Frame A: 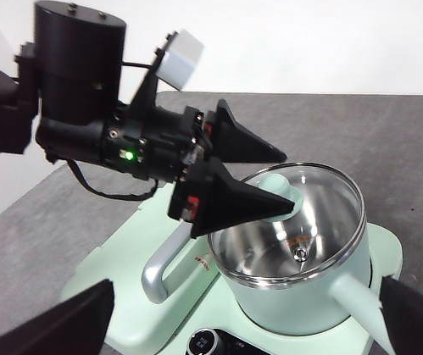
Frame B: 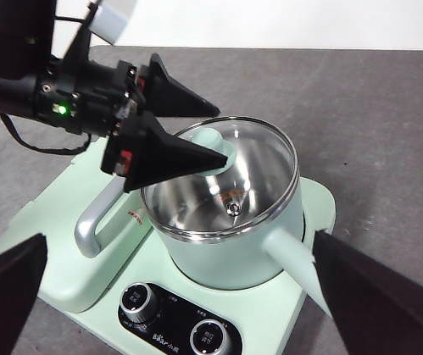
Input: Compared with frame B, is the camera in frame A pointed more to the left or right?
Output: left
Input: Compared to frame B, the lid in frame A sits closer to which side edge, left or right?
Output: right
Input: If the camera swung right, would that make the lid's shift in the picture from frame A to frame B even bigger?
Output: yes
